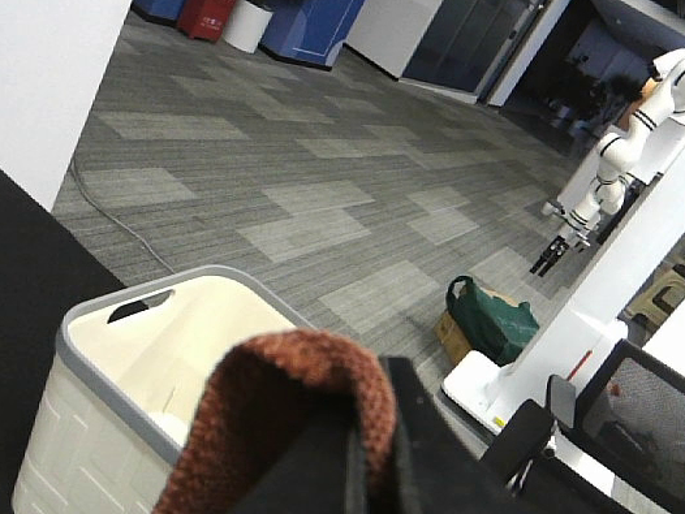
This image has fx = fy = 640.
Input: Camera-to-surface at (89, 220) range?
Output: Roughly 2.3 metres
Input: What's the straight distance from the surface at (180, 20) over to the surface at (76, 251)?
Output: Roughly 4.1 metres
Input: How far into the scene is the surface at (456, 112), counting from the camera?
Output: Roughly 6.8 metres
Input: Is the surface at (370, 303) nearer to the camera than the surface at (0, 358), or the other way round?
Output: The surface at (0, 358)
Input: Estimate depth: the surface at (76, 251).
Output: Roughly 1.0 metres
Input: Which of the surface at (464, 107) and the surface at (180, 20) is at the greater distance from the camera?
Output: The surface at (464, 107)
